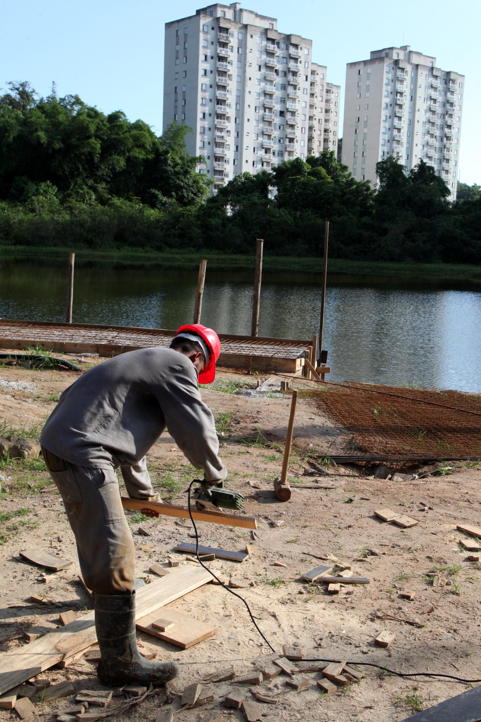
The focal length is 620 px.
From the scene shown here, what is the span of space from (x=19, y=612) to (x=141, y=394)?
59.5 inches

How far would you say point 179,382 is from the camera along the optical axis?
2576mm

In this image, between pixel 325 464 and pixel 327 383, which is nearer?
pixel 325 464

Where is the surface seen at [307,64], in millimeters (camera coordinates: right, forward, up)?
(8524, 79250, 37785)

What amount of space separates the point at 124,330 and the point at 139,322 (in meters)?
5.02

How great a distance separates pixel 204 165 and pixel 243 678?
7435 cm

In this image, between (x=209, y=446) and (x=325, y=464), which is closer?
(x=209, y=446)

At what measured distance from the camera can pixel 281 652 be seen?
2975 mm

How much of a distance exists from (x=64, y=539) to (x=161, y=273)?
113 feet

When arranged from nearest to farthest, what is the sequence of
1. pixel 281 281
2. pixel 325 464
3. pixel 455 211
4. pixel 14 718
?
pixel 14 718
pixel 325 464
pixel 281 281
pixel 455 211

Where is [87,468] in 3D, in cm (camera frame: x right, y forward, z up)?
(-61, 246, -43)

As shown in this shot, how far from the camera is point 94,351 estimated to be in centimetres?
1255

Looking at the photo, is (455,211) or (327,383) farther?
(455,211)

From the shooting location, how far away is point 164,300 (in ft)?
81.6

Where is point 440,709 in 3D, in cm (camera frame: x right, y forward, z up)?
(74, 232, -130)

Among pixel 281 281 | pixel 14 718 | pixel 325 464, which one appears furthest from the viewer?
pixel 281 281

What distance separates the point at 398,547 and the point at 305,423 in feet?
11.4

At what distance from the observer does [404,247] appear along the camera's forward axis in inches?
1935

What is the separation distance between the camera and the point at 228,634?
3.11 meters

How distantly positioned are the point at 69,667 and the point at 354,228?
165 feet

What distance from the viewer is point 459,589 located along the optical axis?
3.72 metres

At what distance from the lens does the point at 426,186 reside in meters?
52.8

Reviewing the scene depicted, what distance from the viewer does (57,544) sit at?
3996mm
